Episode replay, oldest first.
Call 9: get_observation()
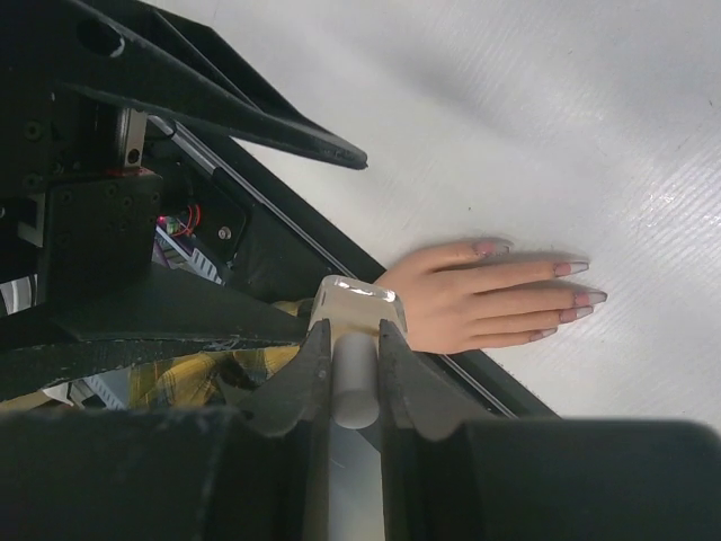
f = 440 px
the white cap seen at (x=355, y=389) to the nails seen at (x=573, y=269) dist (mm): 244
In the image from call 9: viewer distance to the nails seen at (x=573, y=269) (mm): 306
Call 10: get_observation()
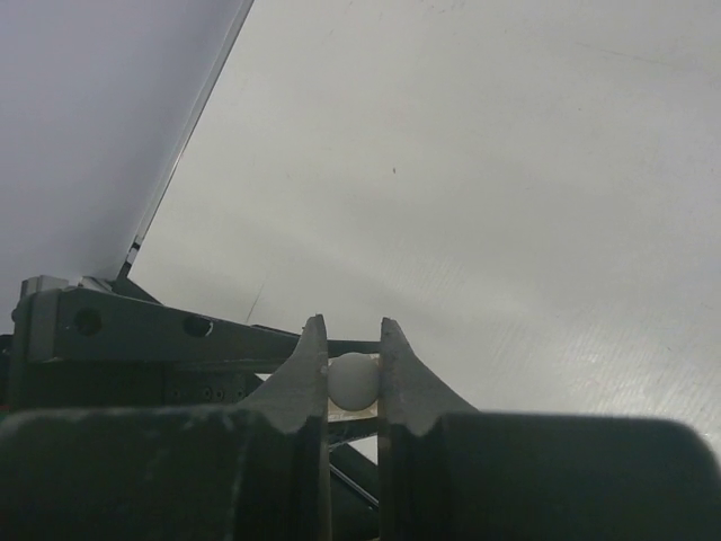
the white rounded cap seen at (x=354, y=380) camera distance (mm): 120
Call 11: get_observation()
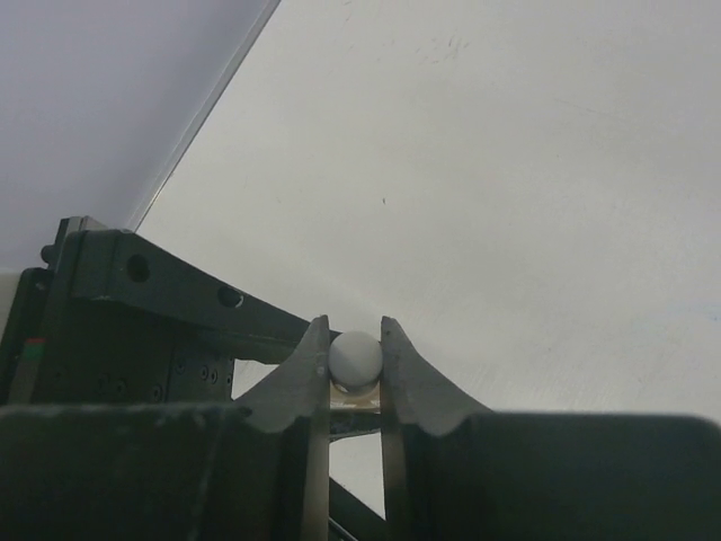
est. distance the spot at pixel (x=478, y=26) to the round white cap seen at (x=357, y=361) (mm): 510
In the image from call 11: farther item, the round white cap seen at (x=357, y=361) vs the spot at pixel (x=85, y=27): spot at pixel (x=85, y=27)
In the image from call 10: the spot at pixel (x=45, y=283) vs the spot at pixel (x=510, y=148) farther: spot at pixel (x=510, y=148)
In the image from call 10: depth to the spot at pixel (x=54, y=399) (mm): 121
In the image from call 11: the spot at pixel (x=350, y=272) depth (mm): 475
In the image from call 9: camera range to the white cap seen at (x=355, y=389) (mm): 116
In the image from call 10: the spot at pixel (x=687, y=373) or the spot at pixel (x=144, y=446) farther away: spot at pixel (x=687, y=373)
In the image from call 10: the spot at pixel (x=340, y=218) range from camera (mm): 481
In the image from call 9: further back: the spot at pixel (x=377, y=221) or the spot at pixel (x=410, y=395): spot at pixel (x=377, y=221)
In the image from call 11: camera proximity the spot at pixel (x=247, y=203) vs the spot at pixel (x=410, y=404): spot at pixel (x=410, y=404)
